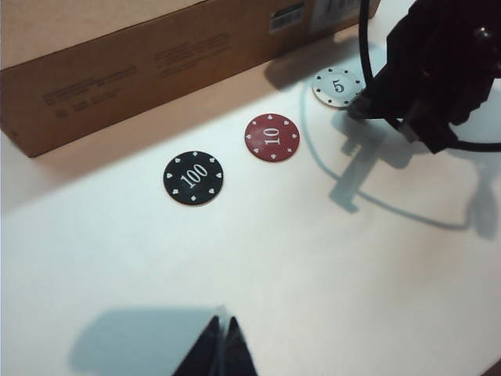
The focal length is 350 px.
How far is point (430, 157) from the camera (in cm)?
24.9
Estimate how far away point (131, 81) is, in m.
0.224
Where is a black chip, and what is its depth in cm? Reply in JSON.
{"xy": [192, 178], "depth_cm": 23.0}
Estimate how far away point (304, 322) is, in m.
0.198
